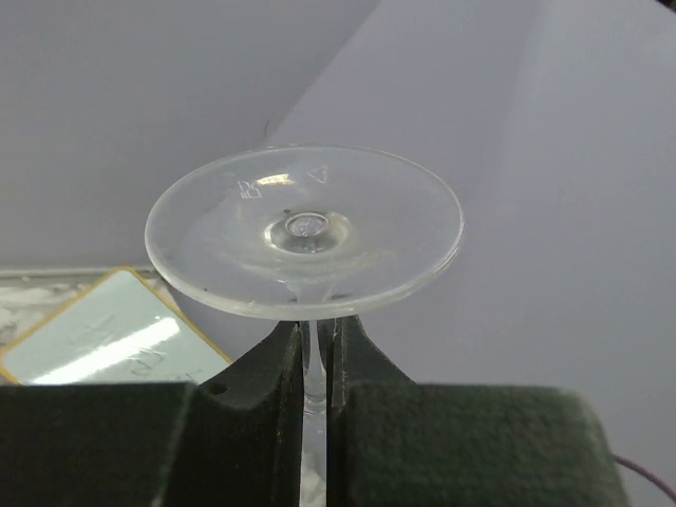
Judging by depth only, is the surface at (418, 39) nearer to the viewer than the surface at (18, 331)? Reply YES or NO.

NO

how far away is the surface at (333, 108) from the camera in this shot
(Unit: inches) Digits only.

30.9

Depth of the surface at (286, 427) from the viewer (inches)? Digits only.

2.2

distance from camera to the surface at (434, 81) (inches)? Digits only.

27.5

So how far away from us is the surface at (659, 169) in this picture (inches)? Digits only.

22.3

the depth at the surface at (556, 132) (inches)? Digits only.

24.4

